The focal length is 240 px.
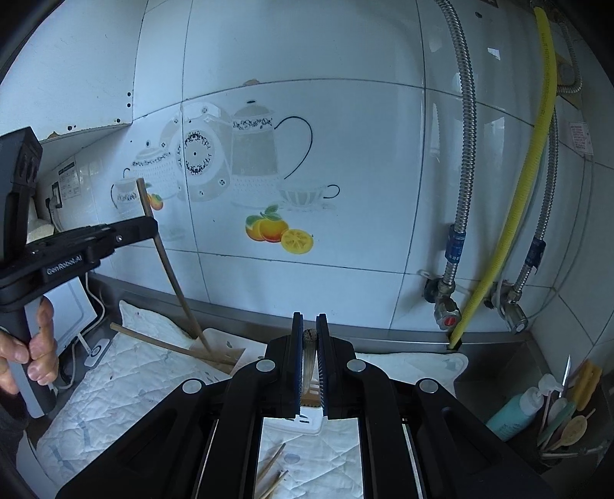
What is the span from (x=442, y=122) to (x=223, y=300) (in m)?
0.447

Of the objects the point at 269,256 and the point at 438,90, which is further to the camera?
the point at 269,256

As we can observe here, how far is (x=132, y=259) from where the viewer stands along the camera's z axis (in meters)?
0.431

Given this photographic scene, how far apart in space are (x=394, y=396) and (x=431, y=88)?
1.006 ft

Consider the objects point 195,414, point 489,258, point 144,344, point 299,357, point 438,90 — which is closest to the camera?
point 195,414

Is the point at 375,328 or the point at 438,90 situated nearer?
the point at 438,90

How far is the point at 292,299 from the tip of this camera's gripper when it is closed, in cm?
25.3

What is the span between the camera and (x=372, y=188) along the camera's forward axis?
274 millimetres

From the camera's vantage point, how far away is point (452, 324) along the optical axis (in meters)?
0.253

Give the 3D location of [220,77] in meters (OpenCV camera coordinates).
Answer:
(-0.116, -0.249, 0.233)

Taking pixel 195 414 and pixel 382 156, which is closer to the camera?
pixel 195 414

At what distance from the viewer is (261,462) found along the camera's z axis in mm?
255

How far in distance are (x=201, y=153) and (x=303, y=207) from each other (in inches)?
6.72

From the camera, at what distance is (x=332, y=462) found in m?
0.258

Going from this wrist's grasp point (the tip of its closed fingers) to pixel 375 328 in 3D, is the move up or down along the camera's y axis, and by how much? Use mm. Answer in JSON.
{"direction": "down", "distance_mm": 76}

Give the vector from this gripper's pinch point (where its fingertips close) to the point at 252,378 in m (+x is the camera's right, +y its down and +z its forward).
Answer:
(-0.019, 0.003, -0.058)

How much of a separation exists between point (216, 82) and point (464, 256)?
0.424m

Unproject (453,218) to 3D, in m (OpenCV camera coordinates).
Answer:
(0.193, -0.055, 0.265)

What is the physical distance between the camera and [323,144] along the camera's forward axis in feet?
0.853

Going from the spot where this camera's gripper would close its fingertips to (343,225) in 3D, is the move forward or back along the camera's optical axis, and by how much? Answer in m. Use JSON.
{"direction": "forward", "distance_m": 0.176}

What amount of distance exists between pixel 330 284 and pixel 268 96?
0.278 metres

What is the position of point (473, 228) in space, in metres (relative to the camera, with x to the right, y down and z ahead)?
(0.229, -0.044, 0.262)

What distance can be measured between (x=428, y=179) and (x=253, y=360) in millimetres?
343

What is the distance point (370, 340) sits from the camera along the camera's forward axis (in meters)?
0.359

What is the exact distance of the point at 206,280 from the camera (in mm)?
403

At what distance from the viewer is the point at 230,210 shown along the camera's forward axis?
32.7cm

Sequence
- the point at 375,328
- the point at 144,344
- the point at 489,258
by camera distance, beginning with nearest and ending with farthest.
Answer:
the point at 489,258 < the point at 375,328 < the point at 144,344
